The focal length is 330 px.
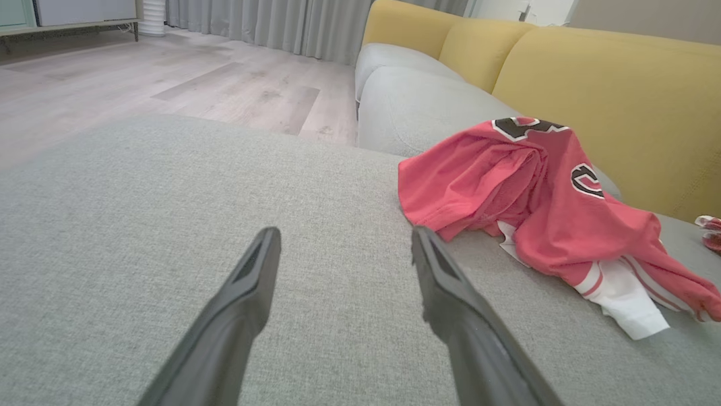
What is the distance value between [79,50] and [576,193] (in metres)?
2.677

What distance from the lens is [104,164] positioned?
307 millimetres

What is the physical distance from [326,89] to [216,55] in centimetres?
100.2

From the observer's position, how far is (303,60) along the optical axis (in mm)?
3184

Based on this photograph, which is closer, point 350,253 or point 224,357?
point 224,357

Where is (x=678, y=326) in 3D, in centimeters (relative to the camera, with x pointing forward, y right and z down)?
(27.7, 27.1, 10.6)

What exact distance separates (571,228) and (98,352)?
1.111ft

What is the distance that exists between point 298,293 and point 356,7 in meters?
3.703

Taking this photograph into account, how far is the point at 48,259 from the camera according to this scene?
0.200 metres

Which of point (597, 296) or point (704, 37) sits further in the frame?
point (704, 37)

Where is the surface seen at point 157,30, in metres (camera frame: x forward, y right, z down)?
(2.696, -1.728, -1.472)

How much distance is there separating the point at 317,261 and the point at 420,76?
1.222m

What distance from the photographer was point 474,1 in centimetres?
308.4

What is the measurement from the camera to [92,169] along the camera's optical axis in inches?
11.70

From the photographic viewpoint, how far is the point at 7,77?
4.338 ft

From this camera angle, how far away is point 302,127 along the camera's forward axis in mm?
1592

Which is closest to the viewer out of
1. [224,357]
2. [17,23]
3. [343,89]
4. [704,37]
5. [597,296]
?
[224,357]

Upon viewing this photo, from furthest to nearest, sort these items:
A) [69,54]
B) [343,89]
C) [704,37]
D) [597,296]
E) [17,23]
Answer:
[343,89]
[69,54]
[17,23]
[704,37]
[597,296]

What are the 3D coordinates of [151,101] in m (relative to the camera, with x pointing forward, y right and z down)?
(1.444, -0.951, -0.463)

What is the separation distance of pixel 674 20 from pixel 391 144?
3.961 ft

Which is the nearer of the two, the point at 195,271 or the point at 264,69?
the point at 195,271

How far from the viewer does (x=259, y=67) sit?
2.542 m

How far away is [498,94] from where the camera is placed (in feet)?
5.111
